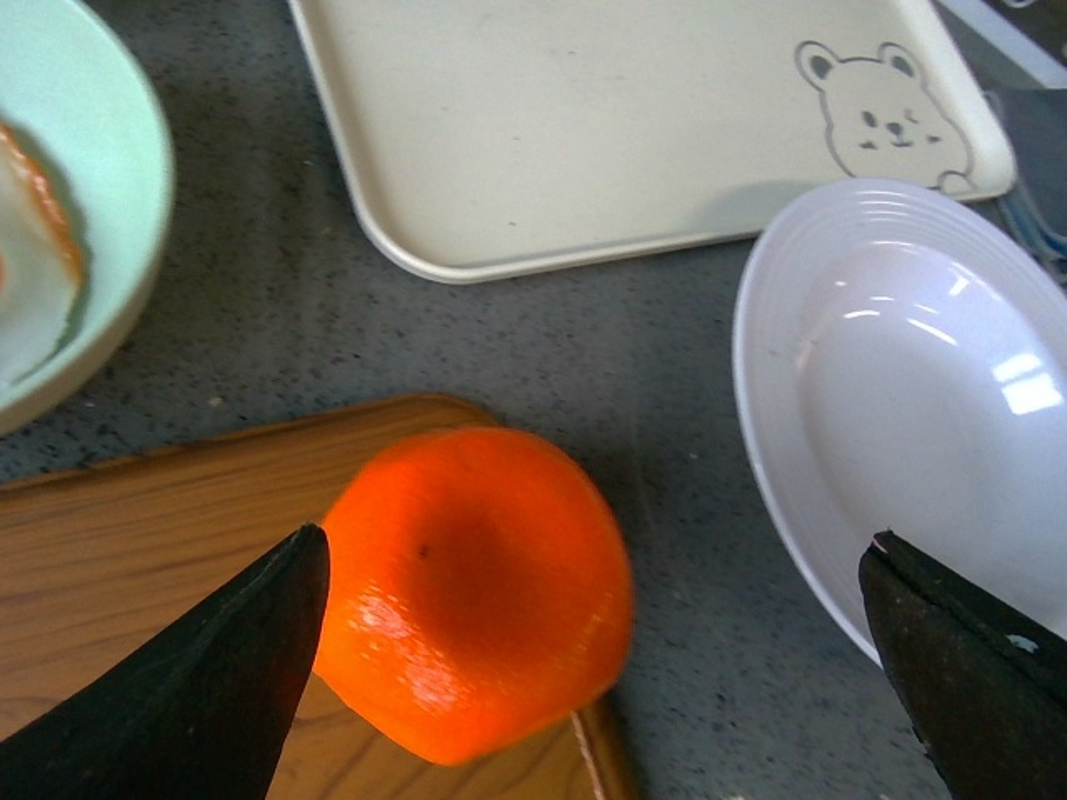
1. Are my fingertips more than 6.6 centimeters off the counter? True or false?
true
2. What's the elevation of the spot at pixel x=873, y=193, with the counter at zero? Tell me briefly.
Its height is 3 centimeters.
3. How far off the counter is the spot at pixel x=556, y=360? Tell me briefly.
Its height is 0 centimeters.
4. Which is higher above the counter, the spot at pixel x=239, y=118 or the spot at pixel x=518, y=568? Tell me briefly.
It's the spot at pixel x=518, y=568.
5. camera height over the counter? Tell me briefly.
It's 21 centimeters up.
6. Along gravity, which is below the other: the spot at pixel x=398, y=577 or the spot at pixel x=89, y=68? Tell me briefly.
It's the spot at pixel x=89, y=68.
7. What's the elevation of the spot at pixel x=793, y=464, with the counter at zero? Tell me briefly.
Its height is 3 centimeters.
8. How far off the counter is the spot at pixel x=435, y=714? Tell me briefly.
It's 7 centimeters up.
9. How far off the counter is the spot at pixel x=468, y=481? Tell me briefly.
It's 7 centimeters up.
